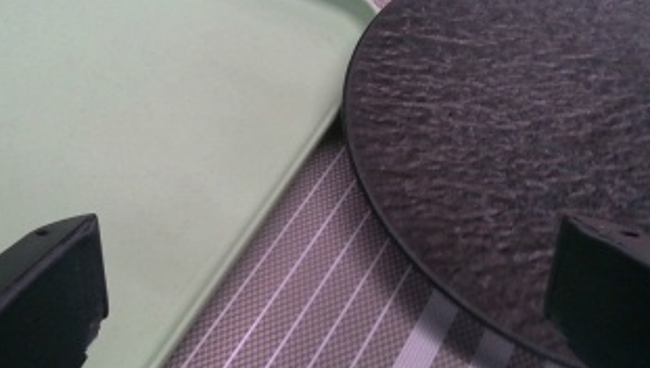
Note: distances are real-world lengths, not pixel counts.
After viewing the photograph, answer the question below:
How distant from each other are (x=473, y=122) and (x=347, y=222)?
72mm

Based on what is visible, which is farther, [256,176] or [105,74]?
[105,74]

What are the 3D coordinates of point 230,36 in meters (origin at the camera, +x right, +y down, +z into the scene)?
(-0.050, -0.078, 0.241)

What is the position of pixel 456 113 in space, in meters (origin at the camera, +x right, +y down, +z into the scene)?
(0.058, -0.031, 0.210)

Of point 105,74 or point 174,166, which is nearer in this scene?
point 174,166

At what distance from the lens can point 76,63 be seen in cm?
22.8

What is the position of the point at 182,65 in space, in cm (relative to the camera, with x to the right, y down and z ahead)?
(-7.3, -6.1, 23.0)

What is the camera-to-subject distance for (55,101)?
0.707 ft

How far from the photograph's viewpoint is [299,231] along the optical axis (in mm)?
190

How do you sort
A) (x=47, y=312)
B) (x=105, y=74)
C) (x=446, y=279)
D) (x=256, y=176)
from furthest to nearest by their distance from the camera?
(x=105, y=74) > (x=256, y=176) > (x=446, y=279) > (x=47, y=312)

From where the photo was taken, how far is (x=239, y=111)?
21.7 centimetres

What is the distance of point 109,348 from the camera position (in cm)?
16.0

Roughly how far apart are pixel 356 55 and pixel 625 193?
126mm

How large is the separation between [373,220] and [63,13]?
207 mm

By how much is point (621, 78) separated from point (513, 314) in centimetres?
13.9

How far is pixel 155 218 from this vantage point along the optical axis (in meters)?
0.188

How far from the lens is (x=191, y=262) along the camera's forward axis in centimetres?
17.9

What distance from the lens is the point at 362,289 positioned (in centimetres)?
17.9

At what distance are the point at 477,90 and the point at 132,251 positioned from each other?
0.553 feet

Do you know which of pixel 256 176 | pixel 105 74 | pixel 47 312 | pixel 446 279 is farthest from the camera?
pixel 105 74

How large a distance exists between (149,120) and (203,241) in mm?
71

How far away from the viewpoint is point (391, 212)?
17.1 centimetres

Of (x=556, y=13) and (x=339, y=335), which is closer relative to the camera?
(x=339, y=335)
